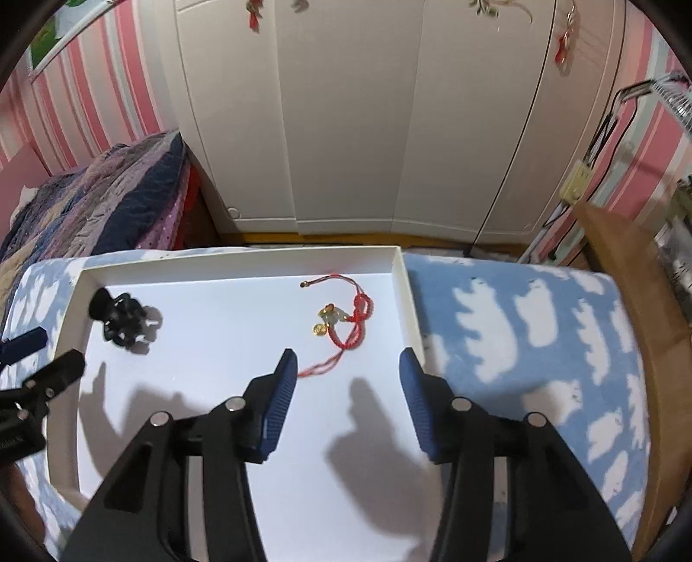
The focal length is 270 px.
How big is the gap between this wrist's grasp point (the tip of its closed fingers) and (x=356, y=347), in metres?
0.06

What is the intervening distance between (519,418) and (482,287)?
12.1 cm

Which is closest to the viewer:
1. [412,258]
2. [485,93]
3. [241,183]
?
[412,258]

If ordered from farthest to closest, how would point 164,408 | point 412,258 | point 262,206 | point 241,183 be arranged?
1. point 262,206
2. point 241,183
3. point 412,258
4. point 164,408

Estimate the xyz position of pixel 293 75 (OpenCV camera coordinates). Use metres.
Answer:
(-0.153, -0.608, 0.583)

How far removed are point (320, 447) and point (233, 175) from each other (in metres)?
0.98

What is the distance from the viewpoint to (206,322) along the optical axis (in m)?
0.20

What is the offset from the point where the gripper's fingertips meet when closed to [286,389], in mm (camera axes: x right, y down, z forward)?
(-25, 4, -32)

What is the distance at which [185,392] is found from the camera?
0.17 m

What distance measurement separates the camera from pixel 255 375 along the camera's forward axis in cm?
17.7

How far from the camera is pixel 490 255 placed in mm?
1163

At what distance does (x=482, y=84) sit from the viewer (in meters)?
0.56

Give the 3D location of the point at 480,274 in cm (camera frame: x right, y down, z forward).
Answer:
(12.6, -1.1, 23.0)

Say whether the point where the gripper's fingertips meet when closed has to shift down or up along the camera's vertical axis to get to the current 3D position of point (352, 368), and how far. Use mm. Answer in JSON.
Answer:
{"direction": "down", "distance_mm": 23}

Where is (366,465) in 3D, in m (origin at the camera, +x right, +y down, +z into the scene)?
(0.013, 0.119, 0.147)

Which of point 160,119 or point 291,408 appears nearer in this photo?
point 291,408

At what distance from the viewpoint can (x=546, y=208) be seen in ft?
2.97

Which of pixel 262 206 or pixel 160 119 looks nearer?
pixel 262 206

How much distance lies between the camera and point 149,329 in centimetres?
18.8

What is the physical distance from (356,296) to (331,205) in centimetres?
86.8

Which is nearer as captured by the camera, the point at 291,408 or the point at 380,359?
the point at 291,408

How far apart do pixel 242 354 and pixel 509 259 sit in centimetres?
136.1

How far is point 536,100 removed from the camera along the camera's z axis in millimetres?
538

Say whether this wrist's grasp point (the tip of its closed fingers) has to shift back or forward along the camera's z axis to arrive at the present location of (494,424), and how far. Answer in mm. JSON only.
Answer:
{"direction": "back", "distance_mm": 66}

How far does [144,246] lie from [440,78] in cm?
98.6

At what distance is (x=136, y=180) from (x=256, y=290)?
902mm

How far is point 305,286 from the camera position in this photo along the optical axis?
0.22 meters
